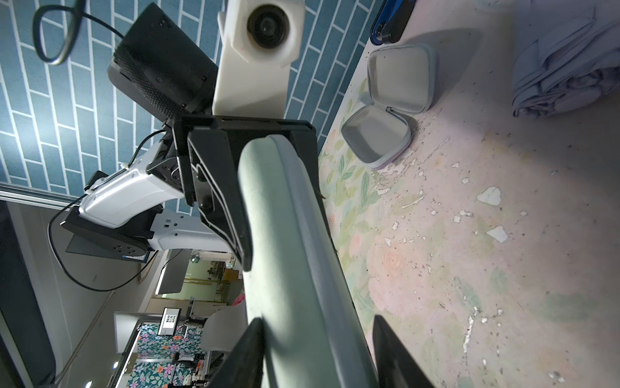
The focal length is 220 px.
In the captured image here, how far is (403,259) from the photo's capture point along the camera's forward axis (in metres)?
0.295

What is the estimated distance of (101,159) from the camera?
606mm

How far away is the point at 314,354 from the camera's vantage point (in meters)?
0.070

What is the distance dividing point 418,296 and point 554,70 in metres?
0.228

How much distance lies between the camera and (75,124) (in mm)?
554

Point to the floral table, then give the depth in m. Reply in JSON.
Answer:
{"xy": [503, 234], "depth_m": 0.199}

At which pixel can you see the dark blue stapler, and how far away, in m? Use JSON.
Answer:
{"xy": [388, 20], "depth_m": 0.414}

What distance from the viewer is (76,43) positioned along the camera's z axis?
18.90 inches

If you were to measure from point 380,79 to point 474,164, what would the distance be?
0.830ft

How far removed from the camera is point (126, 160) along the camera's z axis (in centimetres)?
61.7

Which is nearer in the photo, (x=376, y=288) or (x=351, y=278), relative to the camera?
(x=376, y=288)

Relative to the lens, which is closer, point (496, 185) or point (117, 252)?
point (496, 185)

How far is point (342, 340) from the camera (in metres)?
0.072

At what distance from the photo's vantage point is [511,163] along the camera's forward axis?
0.205m

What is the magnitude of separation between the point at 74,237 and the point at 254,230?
1.477ft

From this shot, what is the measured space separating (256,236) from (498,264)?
22.2 centimetres

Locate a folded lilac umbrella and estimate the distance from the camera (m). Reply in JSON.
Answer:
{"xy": [564, 73], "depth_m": 0.155}

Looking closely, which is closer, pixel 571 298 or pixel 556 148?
pixel 571 298

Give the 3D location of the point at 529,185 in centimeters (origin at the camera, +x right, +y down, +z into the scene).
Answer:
(18.8, -1.3, 18.9)

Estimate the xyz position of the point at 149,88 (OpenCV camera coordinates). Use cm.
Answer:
(-13.0, -8.4, 17.3)
